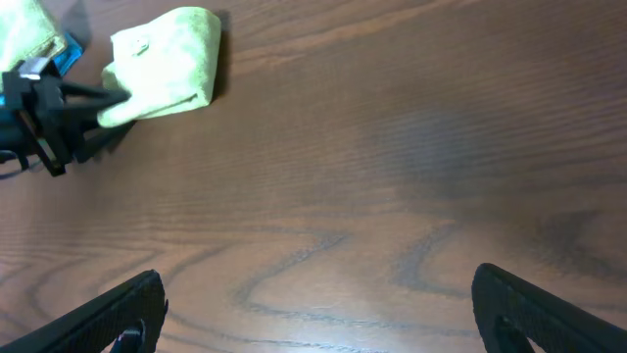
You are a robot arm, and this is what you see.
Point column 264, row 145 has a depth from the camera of 305 mm.
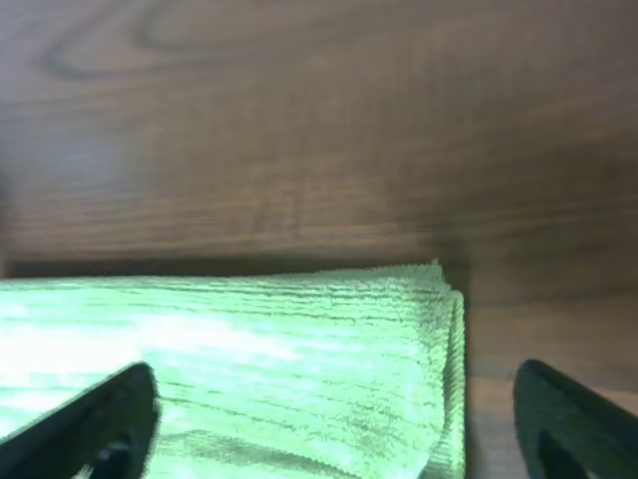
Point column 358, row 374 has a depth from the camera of 171 mm.
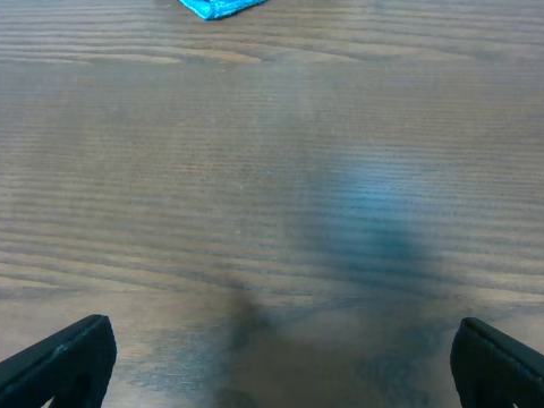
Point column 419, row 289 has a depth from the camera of 184 mm.
